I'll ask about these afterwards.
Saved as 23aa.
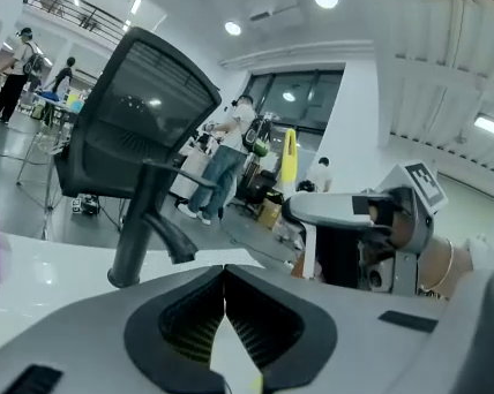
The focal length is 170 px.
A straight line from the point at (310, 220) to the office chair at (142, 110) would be 65 cm long.
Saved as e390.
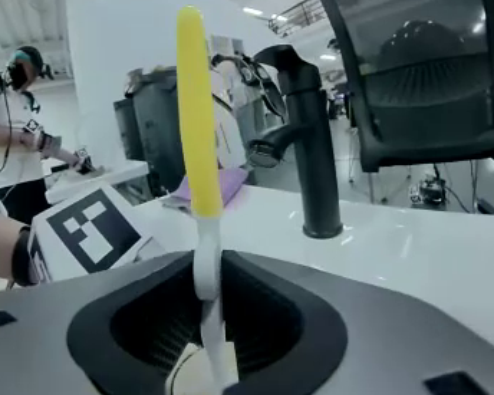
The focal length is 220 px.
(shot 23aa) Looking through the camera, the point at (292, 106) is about 445 cm away.
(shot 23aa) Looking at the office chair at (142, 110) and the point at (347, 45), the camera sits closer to the office chair at (142, 110).
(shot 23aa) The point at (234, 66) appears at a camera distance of 532 cm.
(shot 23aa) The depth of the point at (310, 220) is 16 cm.
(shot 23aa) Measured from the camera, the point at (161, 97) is 52 cm away.
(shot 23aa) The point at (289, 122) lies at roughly 443 cm from the camera.
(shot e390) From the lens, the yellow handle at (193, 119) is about 9 cm away.
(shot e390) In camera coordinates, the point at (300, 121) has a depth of 19 cm.
